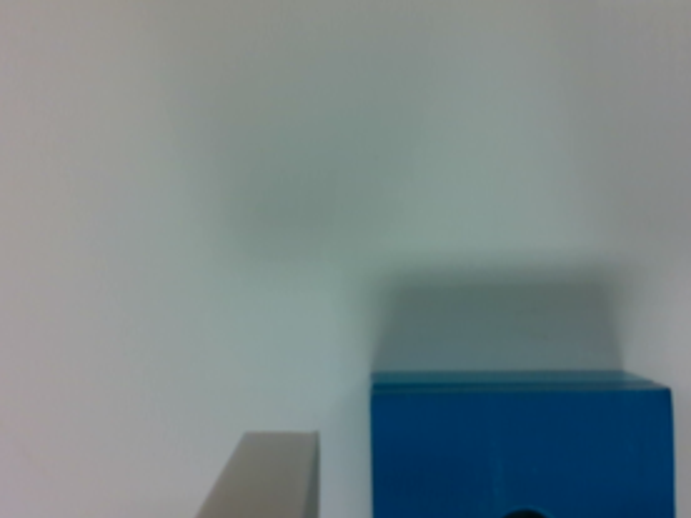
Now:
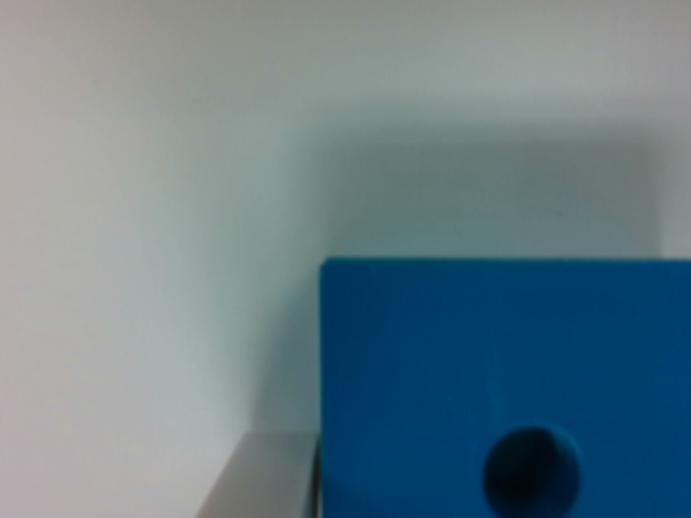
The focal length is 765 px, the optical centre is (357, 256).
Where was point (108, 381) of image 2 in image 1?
[212, 467]
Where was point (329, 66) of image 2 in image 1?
[373, 232]
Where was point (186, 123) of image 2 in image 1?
[268, 275]
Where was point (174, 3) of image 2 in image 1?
[259, 188]
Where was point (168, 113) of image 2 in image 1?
[256, 268]
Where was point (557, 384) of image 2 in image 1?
[542, 479]
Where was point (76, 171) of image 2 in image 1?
[188, 312]
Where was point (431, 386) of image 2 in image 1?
[454, 481]
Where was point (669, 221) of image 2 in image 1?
[628, 344]
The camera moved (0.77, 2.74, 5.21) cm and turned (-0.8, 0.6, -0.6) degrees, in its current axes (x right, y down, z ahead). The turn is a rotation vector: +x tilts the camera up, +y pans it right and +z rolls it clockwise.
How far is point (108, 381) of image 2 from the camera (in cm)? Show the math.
Same point in image 1: (212, 467)
Lens distortion: small
Without the rotation = (212, 467) rotated by (0.8, -0.6, 0.6) degrees = (202, 454)
Disparity in x = 202 − 108 = 94 px
Pixels from centre = 202 − 357 = -155 px
Depth = (focal length × move right − pixels from centre × move ahead) / disparity = (765 × 0.77 − (-155) × 5.21) / 94 = (589.05 − (-807.55)) / 94 = 1396.6 / 94 = 14.9 cm
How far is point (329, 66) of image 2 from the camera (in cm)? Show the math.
Same point in image 1: (373, 232)
Lens distortion: small
Without the rotation = (373, 232) rotated by (0.8, -0.6, 0.6) degrees = (365, 221)
Disparity in y = 221 − 66 = 155 px
Pixels from centre = 221 − 256 = -35 px
Depth = (focal length × move down − pixels from centre × move ahead) / disparity = (765 × 2.74 − (-35) × 5.21) / 155 = (2096.1 − (-182.35)) / 155 = 2278.45 / 155 = 14.7 cm
